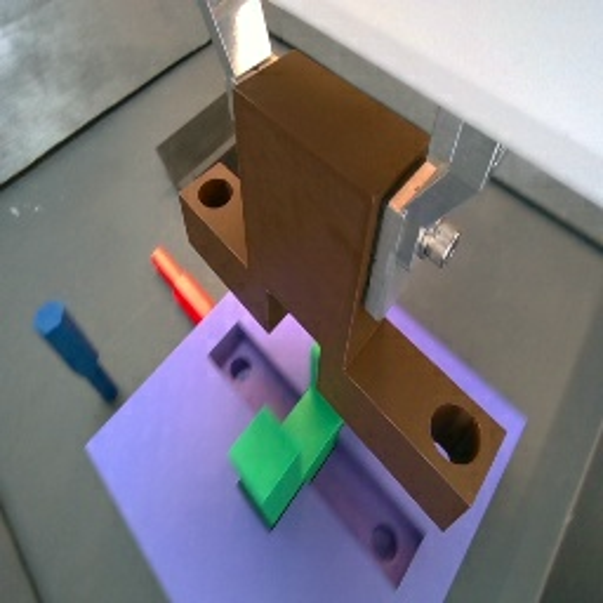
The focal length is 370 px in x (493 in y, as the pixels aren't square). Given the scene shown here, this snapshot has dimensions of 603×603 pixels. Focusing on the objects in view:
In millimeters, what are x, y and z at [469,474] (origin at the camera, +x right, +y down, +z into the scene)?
(71, 51, 147)

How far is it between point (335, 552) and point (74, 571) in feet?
0.676

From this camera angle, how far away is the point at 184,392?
28.5 cm

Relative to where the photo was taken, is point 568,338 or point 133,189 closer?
point 568,338

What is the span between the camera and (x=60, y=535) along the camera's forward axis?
29.4cm

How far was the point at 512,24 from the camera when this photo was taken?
6.0 cm

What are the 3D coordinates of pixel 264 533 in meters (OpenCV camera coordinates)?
(-0.019, 0.113, 0.241)

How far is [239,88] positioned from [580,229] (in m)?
0.422

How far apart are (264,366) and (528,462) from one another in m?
0.228

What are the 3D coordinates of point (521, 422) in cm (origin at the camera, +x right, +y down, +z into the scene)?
(16.4, 6.4, 26.4)

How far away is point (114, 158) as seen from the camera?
0.492m

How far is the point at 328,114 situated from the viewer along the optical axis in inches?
5.07

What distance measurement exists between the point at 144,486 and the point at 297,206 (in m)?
0.200

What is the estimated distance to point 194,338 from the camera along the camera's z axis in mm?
305

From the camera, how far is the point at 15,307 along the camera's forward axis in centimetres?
39.3

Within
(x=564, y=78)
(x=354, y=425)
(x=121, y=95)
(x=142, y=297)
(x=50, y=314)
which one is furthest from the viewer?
(x=121, y=95)

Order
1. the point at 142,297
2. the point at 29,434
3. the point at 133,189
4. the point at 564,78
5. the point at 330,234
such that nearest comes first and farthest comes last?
the point at 564,78 < the point at 330,234 < the point at 29,434 < the point at 142,297 < the point at 133,189

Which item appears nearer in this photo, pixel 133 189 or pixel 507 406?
pixel 507 406

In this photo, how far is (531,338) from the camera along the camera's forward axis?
1.153ft

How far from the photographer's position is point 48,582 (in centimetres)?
28.0

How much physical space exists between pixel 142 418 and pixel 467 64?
0.274 meters

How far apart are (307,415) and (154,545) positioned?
0.391 ft
